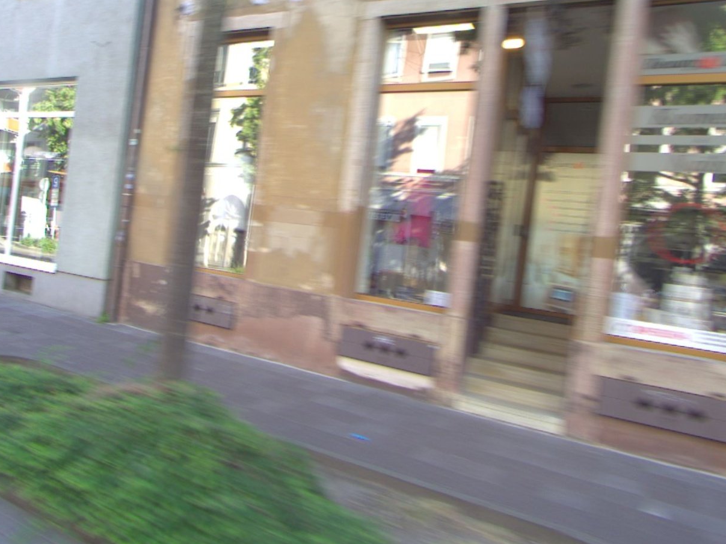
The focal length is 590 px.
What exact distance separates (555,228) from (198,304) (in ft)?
21.0

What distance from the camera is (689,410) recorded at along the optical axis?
512 cm

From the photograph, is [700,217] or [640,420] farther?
[700,217]

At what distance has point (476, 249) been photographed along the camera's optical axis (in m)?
5.96

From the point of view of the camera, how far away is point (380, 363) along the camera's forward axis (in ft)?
20.2

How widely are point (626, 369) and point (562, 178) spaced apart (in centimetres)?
396

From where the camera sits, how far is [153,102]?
7686 mm

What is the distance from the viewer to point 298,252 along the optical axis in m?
6.69

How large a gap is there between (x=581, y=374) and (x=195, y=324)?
354 centimetres

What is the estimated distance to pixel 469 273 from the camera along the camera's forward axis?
5.93 m

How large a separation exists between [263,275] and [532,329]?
126 inches

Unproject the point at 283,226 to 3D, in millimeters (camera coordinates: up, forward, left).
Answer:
(511, 6787, 922)

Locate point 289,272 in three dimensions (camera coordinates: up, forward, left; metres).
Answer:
(-0.01, 6.74, 0.85)

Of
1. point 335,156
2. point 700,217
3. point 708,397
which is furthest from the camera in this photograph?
point 700,217

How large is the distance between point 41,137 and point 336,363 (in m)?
8.03

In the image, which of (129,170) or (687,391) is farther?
(129,170)

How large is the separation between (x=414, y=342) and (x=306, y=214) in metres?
1.84

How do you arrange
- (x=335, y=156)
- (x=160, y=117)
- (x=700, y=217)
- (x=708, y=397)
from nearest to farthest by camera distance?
(x=708, y=397), (x=335, y=156), (x=160, y=117), (x=700, y=217)

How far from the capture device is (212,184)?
3.50 m

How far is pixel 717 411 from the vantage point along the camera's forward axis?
5.05 m

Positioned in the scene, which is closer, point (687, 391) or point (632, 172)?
point (687, 391)

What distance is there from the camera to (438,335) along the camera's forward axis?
19.7 feet

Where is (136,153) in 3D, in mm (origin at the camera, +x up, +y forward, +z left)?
(1539, 7652, 3049)
